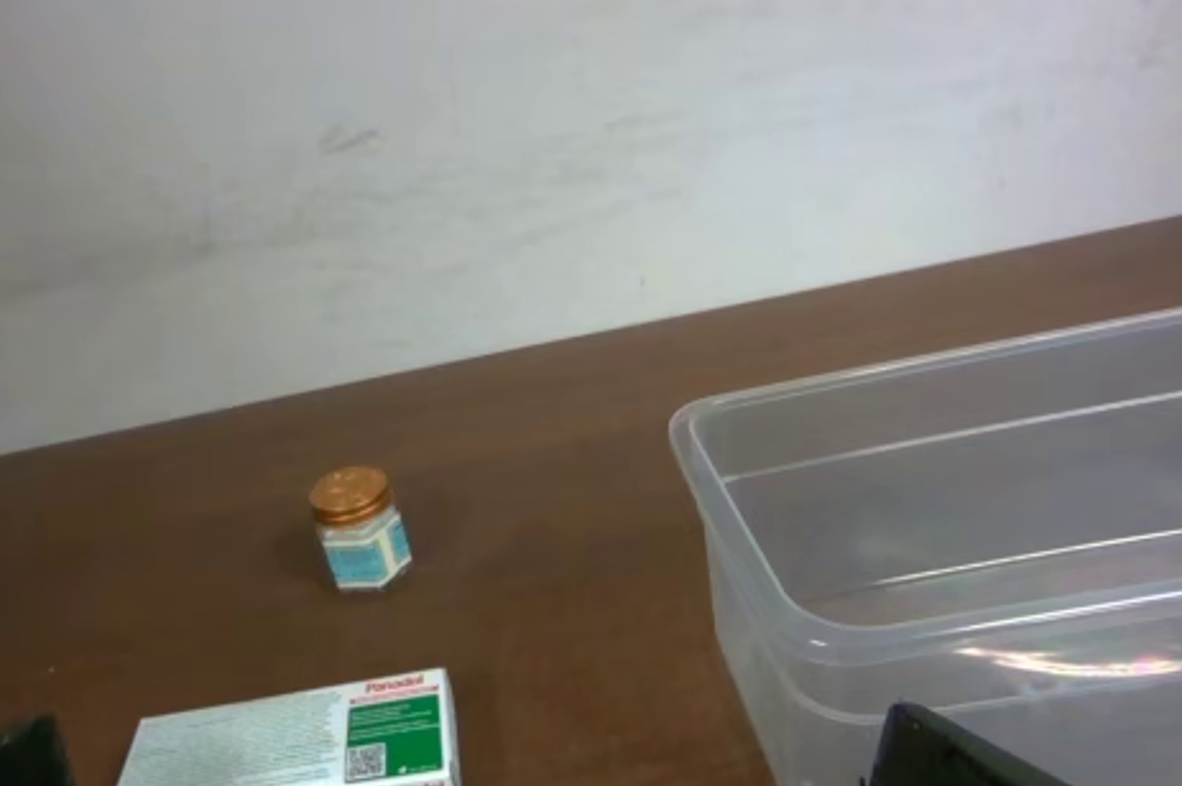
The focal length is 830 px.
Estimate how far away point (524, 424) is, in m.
0.53
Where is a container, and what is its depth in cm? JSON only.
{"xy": [996, 511], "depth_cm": 32.4}
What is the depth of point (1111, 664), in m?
0.19
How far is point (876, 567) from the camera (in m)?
0.33
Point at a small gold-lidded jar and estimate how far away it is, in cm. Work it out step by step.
Location: (356, 511)
Opposite edges: (341, 471), (380, 587)
Size in pixels = sqrt((380 - 341)^2 + (587 - 471)^2) = 122 px
Actual size: about 6.0 cm
Depth = focal length * actual size / size in pixels = 830 * 6.0 / 122 = 40.8 cm
